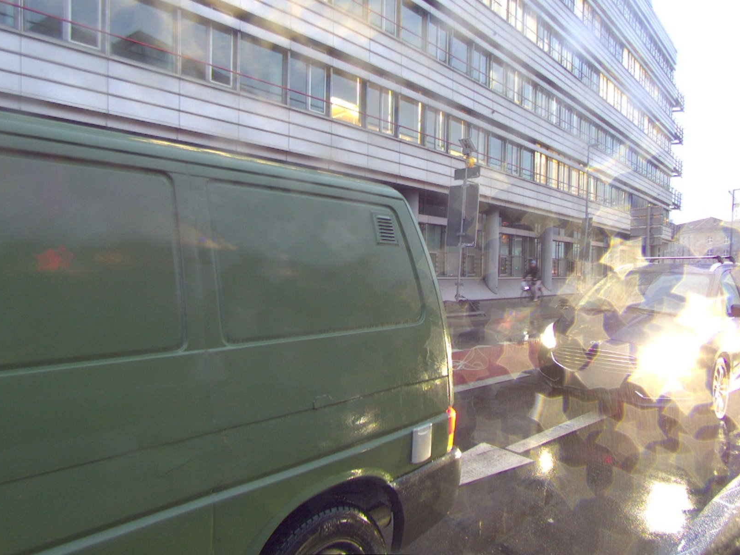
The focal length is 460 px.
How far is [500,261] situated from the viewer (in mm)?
23215

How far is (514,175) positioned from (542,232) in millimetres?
5986

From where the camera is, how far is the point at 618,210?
3175cm

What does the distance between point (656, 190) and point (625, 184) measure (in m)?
8.18

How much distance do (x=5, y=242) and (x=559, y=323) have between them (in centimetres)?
571

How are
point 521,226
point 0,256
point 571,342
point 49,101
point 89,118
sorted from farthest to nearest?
point 521,226
point 571,342
point 89,118
point 49,101
point 0,256

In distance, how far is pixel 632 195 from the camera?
3475 centimetres

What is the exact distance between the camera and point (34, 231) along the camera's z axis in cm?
103

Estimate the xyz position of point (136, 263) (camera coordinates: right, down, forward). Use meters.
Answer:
(-0.61, -0.04, 1.18)

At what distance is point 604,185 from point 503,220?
455 inches

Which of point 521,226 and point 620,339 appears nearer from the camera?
point 620,339

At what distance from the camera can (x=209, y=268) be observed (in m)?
1.27

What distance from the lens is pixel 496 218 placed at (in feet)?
69.9

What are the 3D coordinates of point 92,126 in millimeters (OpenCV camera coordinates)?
(-800, -420, 1300)

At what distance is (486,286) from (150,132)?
68.0 ft

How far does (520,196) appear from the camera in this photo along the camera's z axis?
71.3 feet

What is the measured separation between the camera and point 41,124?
118cm

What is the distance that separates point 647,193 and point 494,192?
2380 cm

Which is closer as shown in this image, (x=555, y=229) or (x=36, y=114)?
(x=36, y=114)

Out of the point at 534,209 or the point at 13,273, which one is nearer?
the point at 13,273

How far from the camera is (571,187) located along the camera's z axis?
26492 millimetres

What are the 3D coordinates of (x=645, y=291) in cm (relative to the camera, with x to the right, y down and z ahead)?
(410, 19, 694)

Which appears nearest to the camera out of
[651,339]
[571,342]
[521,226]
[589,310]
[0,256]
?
[0,256]
